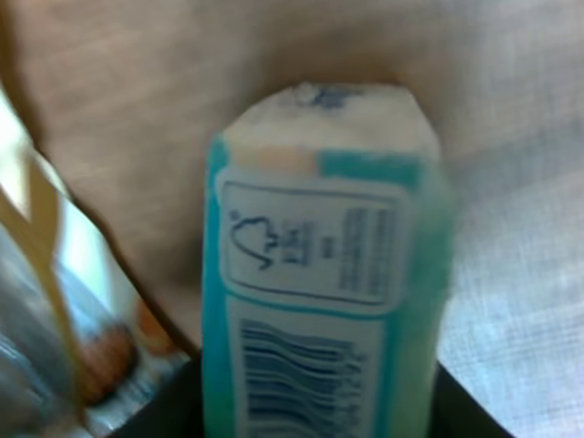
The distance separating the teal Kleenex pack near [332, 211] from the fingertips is 5.1 cm.
